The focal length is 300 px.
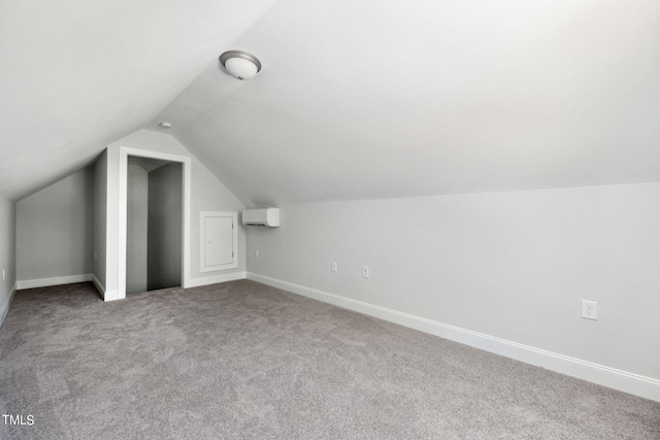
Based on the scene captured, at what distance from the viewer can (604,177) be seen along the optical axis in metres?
1.88

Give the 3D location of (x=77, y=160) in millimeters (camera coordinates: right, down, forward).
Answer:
(-2995, -711, 3545)

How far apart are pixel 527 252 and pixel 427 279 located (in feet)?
2.86

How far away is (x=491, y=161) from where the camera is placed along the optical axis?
217 cm

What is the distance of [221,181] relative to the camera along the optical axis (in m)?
4.89

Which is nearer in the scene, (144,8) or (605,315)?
(144,8)

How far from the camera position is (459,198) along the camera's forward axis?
2598 mm

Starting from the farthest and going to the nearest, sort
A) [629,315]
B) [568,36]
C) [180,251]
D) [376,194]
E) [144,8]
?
[180,251], [376,194], [629,315], [568,36], [144,8]

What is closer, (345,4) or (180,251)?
(345,4)

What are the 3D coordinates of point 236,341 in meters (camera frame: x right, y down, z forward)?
(-0.80, 1.05, 2.57)

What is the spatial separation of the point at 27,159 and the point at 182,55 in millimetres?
1443

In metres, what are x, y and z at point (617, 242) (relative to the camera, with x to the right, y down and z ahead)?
(1.81, 0.14, 1.88)

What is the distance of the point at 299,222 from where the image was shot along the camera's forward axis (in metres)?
4.20

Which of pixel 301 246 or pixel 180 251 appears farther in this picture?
pixel 180 251

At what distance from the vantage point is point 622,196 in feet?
6.12

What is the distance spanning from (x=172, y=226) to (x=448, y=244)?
465 centimetres

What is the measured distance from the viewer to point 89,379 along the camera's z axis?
1.94 meters

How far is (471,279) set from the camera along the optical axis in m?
2.52

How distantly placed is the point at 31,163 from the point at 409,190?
313cm

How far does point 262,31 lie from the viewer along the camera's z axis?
73.2 inches

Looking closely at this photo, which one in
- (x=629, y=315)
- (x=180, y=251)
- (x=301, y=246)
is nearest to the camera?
(x=629, y=315)

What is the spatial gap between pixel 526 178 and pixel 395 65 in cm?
125

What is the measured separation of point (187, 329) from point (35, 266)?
12.1ft
